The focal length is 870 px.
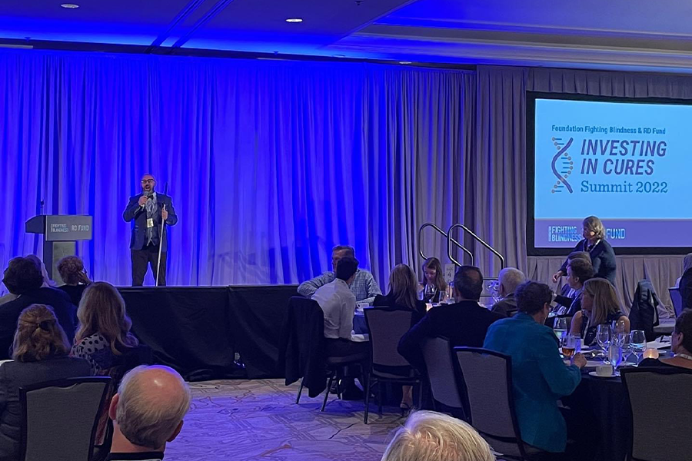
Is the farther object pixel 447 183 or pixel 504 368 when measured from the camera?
pixel 447 183

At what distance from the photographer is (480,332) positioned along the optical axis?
512 centimetres

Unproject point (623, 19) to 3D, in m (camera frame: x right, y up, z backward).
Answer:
(3.17, 2.41, -9.97)

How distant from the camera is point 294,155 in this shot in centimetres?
1069

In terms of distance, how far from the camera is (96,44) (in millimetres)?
9930

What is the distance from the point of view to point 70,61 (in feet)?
32.3

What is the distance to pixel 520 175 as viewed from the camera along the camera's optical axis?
11312 millimetres

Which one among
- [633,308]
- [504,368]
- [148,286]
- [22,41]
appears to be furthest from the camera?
[22,41]

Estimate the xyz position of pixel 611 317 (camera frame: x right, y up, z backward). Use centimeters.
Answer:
(161, -53, -528)

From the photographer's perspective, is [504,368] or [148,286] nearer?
[504,368]

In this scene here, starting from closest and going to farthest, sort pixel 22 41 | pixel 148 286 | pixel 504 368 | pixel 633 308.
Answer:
pixel 504 368 < pixel 633 308 < pixel 148 286 < pixel 22 41

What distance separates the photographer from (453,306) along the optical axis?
204 inches

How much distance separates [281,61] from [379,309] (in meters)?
5.38

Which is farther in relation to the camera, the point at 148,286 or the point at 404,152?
the point at 404,152

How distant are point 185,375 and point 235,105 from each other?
3.72 m

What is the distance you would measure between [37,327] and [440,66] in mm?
8159

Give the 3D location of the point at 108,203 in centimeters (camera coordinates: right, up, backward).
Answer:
(-272, 30, -1002)

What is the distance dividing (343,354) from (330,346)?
0.12 m

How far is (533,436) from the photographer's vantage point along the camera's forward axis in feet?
13.4

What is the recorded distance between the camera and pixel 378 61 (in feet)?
35.8

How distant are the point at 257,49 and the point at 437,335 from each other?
5794 mm

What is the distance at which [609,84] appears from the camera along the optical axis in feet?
38.3

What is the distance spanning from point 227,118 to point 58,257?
279cm
